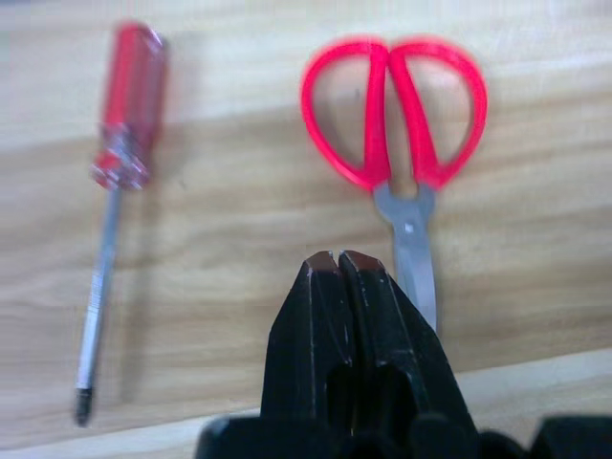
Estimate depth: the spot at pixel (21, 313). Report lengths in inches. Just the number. 5.8
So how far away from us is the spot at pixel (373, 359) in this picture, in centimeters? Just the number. 6.4
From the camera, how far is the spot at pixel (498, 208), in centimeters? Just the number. 15.2
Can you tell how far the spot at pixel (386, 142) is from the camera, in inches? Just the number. 6.4
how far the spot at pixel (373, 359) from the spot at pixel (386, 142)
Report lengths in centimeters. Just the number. 11.8
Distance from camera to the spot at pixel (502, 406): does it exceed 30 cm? No.
